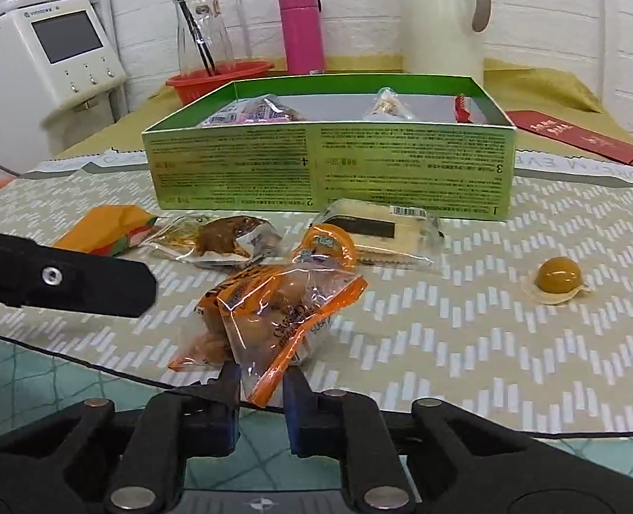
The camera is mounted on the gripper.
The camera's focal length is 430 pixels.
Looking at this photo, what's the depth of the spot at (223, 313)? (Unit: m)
roughly 0.160 m

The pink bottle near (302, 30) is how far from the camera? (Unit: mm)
roughly 646 mm

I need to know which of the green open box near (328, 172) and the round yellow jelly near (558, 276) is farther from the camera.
the green open box

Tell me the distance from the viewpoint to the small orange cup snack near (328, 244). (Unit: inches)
roughly 9.9 in

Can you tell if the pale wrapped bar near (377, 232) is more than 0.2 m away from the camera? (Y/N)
Y

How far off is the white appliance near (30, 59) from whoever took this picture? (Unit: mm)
roughly 586 mm

